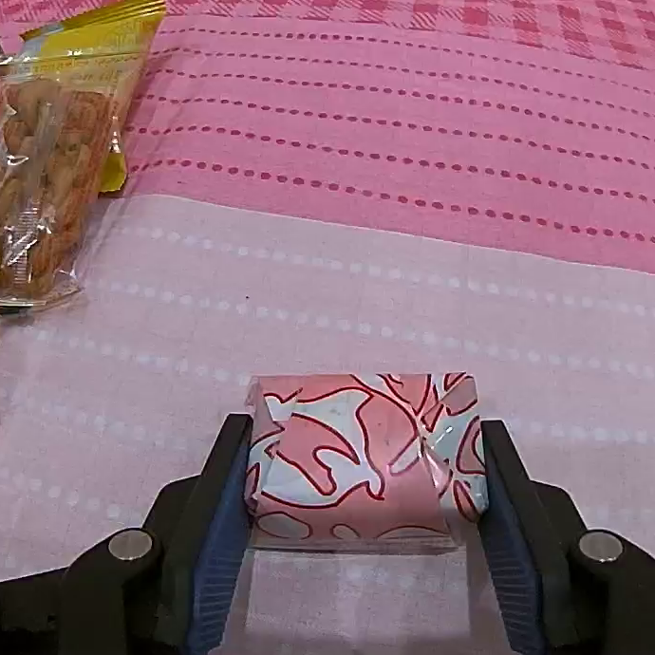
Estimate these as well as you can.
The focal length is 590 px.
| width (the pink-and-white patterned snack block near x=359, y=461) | 4.2 centimeters |
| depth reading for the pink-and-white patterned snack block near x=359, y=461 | 10.0 centimeters |
